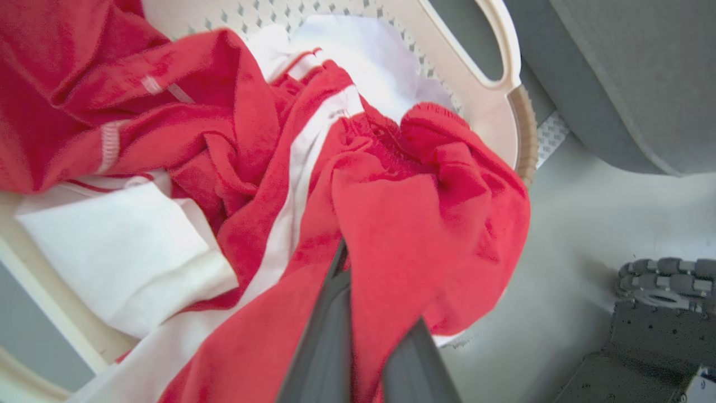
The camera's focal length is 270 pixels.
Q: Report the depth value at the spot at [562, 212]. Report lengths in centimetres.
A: About 38.3 centimetres
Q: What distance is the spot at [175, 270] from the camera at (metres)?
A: About 0.134 metres
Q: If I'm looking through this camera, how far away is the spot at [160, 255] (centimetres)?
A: About 13.4 centimetres
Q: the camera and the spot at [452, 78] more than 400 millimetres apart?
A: Nope
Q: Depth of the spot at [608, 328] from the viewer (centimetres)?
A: About 38.7 centimetres
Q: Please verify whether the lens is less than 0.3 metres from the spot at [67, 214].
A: Yep
